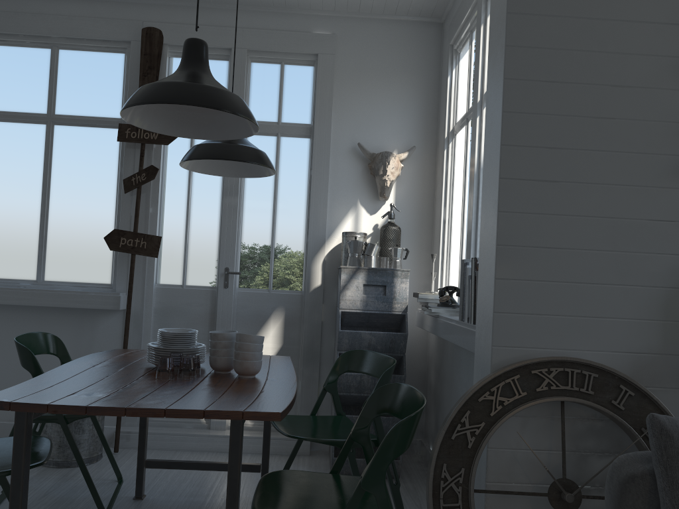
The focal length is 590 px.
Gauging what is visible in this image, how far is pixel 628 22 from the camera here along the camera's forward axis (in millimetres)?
2635

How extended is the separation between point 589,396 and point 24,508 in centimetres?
225

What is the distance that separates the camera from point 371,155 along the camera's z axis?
4.84 meters

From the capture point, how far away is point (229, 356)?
115 inches

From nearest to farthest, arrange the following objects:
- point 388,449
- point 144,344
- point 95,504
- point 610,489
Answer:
point 388,449
point 610,489
point 95,504
point 144,344

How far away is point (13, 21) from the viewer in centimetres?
485

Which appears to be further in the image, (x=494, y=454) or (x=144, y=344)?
(x=144, y=344)

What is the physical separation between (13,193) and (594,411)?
15.2 ft

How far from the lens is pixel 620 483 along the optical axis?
6.87 feet

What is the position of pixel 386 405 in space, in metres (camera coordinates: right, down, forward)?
(0.21, 0.61, 2.57)

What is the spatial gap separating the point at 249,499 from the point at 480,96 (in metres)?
2.92

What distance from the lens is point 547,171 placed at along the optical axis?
2604mm

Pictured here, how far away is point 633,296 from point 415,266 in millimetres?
2431

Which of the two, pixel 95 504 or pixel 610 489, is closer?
pixel 610 489

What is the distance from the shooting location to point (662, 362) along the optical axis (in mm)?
2603

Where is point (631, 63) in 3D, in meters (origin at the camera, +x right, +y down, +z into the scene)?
(1.31, -0.90, 2.63)

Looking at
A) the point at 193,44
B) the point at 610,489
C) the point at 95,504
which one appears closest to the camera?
the point at 610,489

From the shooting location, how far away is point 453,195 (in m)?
4.55

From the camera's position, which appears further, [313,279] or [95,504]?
[313,279]

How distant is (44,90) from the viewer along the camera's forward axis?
16.1ft

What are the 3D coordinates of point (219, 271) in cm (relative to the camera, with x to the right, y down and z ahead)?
(-99, 5, 486)

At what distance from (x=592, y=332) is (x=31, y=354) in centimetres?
291

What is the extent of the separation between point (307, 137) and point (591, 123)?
2787 millimetres
